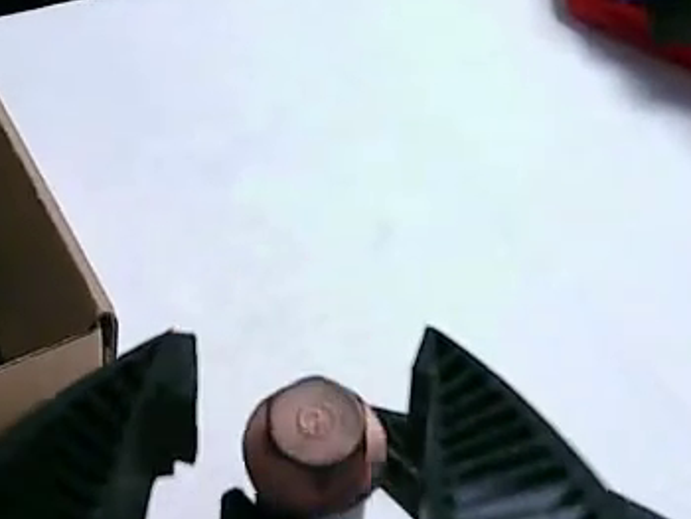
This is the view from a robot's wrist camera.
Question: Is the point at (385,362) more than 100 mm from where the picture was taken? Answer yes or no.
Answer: Yes

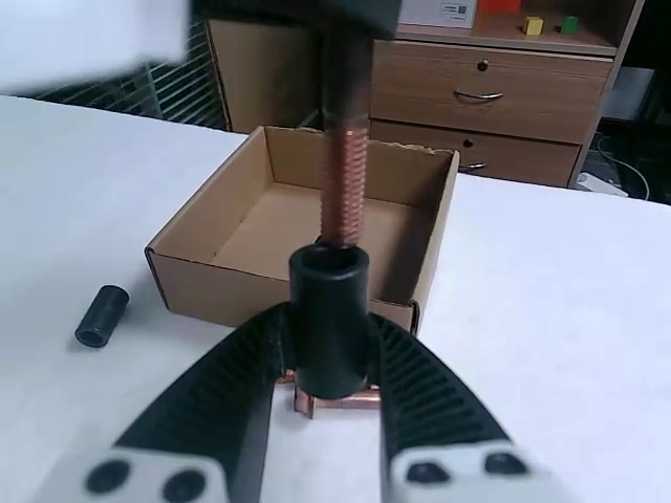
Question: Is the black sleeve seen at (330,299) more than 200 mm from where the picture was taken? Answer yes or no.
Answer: No

